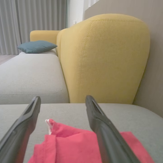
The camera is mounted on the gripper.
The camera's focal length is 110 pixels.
<question>How far off is the yellow backrest at [104, 56] from the spot at [23, 22] in mm?</question>
<answer>3539 millimeters</answer>
<question>From the camera, how far is the yellow backrest at [104, 56] in mm?</question>
<answer>456 millimeters</answer>
<question>Which object, the spot at [24, 19] or the spot at [139, 37], has more distance to the camera?</question>
<answer>The spot at [24, 19]</answer>
